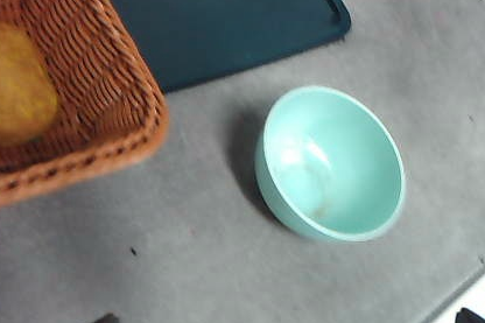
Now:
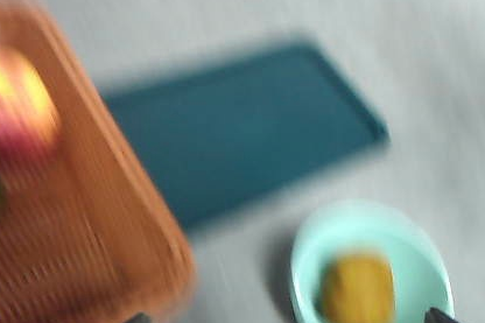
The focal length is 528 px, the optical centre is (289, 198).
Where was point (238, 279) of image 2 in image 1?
[198, 142]
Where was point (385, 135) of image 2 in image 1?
[347, 22]
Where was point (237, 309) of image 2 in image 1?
[196, 171]
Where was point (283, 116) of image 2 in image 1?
out of view
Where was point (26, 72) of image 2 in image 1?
out of view
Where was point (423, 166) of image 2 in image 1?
[380, 61]
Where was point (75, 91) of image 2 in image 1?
out of view
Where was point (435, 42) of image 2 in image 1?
out of view
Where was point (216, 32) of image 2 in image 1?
out of view
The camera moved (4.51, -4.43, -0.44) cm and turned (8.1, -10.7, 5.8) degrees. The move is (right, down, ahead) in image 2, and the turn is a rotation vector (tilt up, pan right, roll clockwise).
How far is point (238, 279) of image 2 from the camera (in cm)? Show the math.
In image 1: (198, 142)
Lens distortion: small
Without the rotation = (198, 142) rotated by (-8.1, 10.7, -5.8) degrees = (296, 222)
Shift in x = 296 - 238 = 58 px
Pixels from centre = 296 - 289 = 7 px
Depth = (focal length * move right - pixels from centre * move ahead) / shift = (528 * 4.51 - 7 * (-0.44)) / 58 = (2381.28 - (-3.08)) / 58 = 2384.36 / 58 = 41.1 cm
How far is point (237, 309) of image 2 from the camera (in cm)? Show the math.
In image 1: (196, 171)
Lens distortion: small
Without the rotation = (196, 171) rotated by (-8.1, 10.7, -5.8) degrees = (297, 250)
Shift in x = 297 - 237 = 60 px
Pixels from centre = 297 - 289 = 8 px
Depth = (focal length * move right - pixels from centre * move ahead) / shift = (528 * 4.51 - 8 * (-0.44)) / 60 = (2381.28 - (-3.52)) / 60 = 2384.8 / 60 = 39.7 cm
